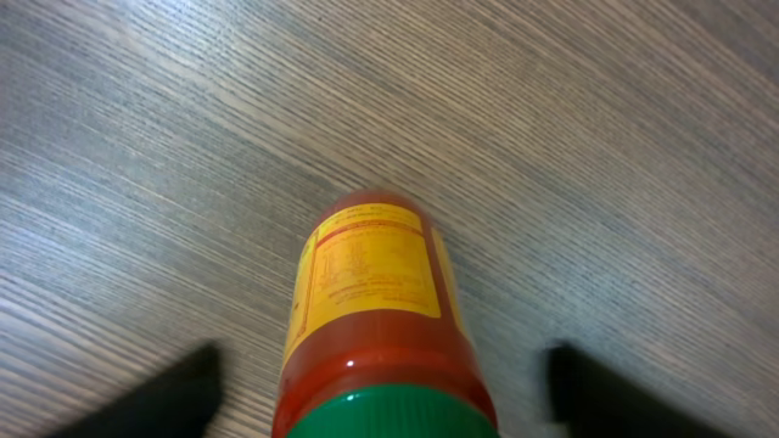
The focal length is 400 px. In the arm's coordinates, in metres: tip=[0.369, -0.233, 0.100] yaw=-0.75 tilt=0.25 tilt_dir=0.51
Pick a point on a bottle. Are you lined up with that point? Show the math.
Bottle: pixel (382, 376)
Spot straight below the gripper: (386, 359)
Error right in the picture ≈ -0.001 m
Error up in the picture ≈ 0.001 m
Picture right, in the arm's axes = (cos(yaw), sin(yaw)) = (cos(-0.75), sin(-0.75)) = (0.732, -0.682)
Picture up, in the arm's axes = (-sin(yaw), cos(yaw)) = (0.682, 0.732)
Move = error right * picture right + error up * picture up = -0.001 * (0.732, -0.682) + 0.001 * (0.682, 0.732) = (0.000, 0.001) m
Target = tip + move = (0.369, -0.233) + (0.000, 0.001) = (0.369, -0.232) m
Distance to move = sqrt(0.000^2 + 0.001^2) = 0.001 m
Lined up (within 0.02 m)? 0.001 < 0.02, so yes
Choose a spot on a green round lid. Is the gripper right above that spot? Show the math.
Green round lid: pixel (380, 411)
Spot straight below the gripper: (386, 359)
Error right in the picture ≈ -0.002 m
Error up in the picture ≈ -0.002 m
Picture right, in the arm's axes = (cos(yaw), sin(yaw)) = (cos(-0.75), sin(-0.75)) = (0.732, -0.682)
Picture up, in the arm's axes = (-sin(yaw), cos(yaw)) = (0.682, 0.732)
Move = error right * picture right + error up * picture up = -0.002 * (0.732, -0.682) + (-0.002) * (0.682, 0.732) = (-0.003, 0.000) m
Target = tip + move = (0.369, -0.233) + (-0.003, 0.000) = (0.366, -0.233) m
Distance to move = sqrt((-0.003)^2 + 0.000^2) = 0.003 m
Lined up (within 0.02 m)? 0.003 < 0.02, so yes
